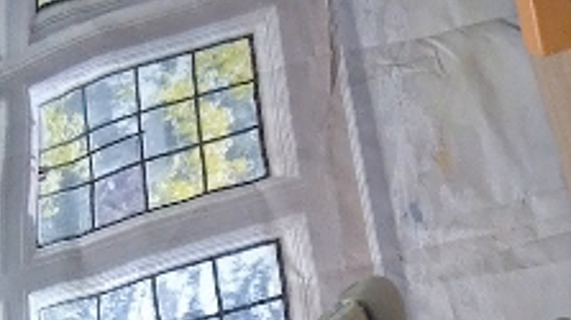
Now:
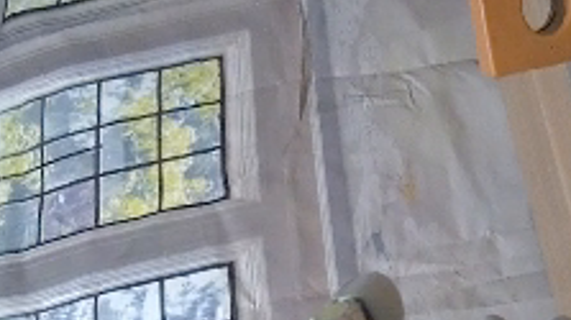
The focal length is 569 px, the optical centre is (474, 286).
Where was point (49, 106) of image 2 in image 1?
[90, 94]
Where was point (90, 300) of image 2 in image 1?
[148, 281]
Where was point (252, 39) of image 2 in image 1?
[279, 15]
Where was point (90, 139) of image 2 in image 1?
[132, 125]
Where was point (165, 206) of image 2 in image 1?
[209, 187]
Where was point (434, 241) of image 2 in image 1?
[470, 207]
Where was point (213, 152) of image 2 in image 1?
[251, 131]
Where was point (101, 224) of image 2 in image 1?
[150, 208]
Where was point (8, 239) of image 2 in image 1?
[64, 226]
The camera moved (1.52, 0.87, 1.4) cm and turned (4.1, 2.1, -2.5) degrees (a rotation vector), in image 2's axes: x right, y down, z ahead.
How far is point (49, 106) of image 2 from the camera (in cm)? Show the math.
Same point in image 1: (90, 94)
Lens distortion: small, but non-square pixels can throw off triangulation
Depth by eye ≈ 62.5 cm
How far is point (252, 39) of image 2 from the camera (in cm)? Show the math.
Same point in image 1: (279, 15)
Lens distortion: small, but non-square pixels can throw off triangulation
Depth by eye ≈ 62.6 cm
